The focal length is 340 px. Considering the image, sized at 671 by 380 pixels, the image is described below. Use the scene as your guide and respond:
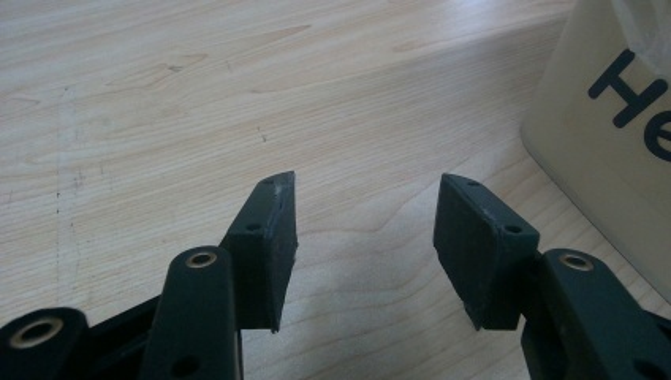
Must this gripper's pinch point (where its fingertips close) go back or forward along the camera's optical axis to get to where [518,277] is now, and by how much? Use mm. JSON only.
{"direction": "back", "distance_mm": 39}

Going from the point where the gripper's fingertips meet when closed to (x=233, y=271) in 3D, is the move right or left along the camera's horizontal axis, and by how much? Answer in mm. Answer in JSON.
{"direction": "left", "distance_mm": 30}

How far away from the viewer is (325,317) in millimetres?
123

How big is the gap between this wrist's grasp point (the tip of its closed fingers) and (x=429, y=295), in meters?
0.04

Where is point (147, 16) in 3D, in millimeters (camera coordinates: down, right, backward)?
(-130, -140, -255)

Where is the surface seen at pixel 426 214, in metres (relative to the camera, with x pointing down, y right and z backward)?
(0.010, 0.039, -0.146)

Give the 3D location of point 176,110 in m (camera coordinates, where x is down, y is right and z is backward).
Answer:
(-0.045, -0.089, -0.192)

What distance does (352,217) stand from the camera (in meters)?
0.15

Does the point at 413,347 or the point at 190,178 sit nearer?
the point at 413,347

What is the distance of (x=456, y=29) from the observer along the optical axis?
226mm

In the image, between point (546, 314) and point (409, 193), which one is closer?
point (546, 314)

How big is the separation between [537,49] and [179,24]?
24.1 cm

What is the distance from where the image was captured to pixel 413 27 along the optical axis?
0.751ft

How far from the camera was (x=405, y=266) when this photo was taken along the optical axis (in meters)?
0.13

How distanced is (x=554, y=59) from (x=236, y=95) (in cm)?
15.6

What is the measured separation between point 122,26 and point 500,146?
0.880 feet

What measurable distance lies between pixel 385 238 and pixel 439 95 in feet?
0.31

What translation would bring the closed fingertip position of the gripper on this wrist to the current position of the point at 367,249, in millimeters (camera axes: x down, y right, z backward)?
(16, 3, -24)

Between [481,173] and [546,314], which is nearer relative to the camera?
[546,314]

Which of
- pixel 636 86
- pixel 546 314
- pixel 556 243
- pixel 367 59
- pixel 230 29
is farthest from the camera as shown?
pixel 230 29

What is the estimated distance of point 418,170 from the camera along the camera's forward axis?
6.28 inches

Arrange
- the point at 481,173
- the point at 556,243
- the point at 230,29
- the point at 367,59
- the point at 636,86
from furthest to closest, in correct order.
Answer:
1. the point at 230,29
2. the point at 367,59
3. the point at 481,173
4. the point at 556,243
5. the point at 636,86

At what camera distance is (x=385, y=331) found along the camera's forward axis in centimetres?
11.9

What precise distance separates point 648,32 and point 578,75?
0.094ft

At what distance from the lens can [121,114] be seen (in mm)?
192

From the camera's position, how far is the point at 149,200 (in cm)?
15.6

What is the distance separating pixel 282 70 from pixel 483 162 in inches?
4.99
